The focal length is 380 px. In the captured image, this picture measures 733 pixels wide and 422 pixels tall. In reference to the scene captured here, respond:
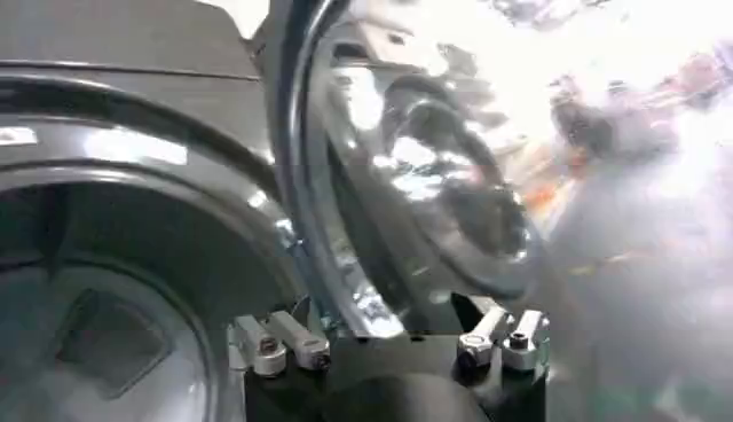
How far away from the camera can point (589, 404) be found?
82.6 cm
